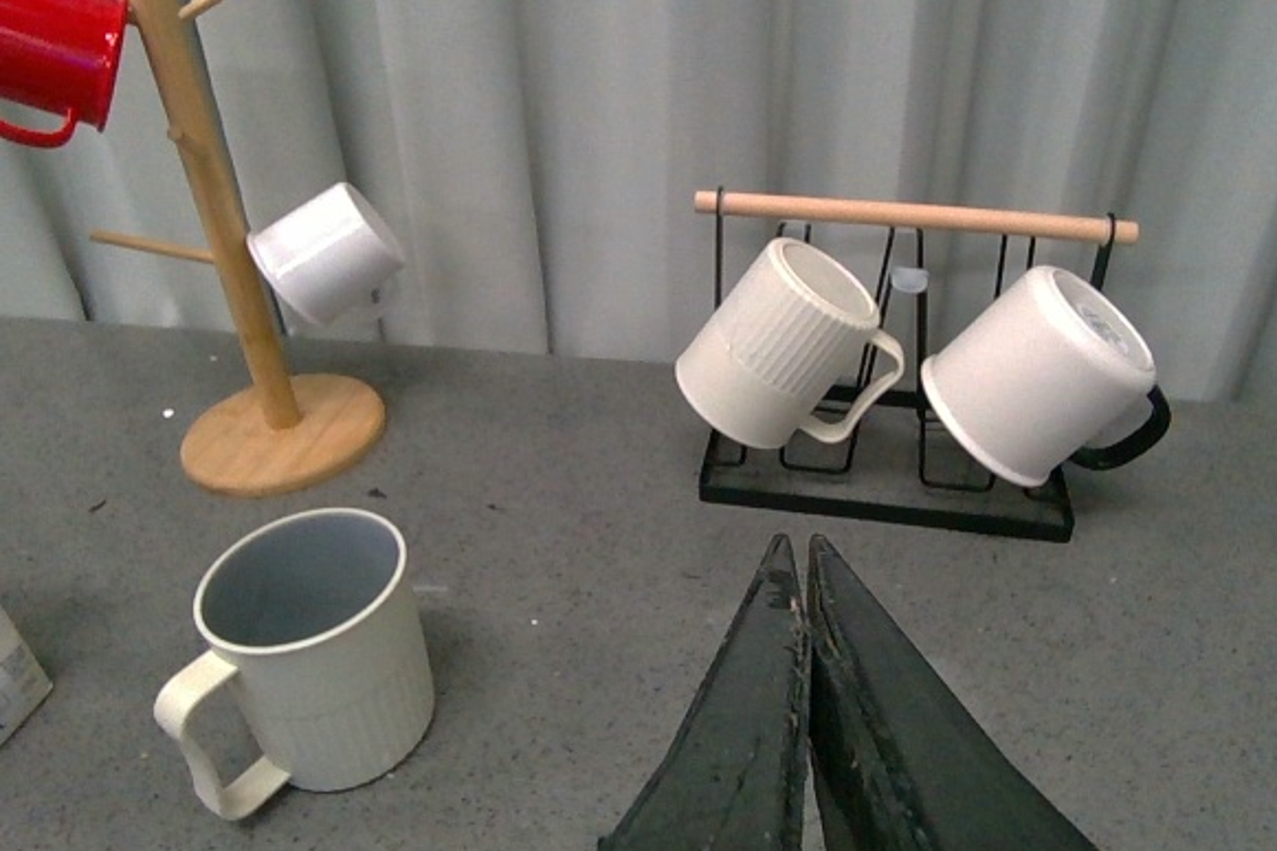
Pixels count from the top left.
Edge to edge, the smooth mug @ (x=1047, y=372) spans 10.9 cm.
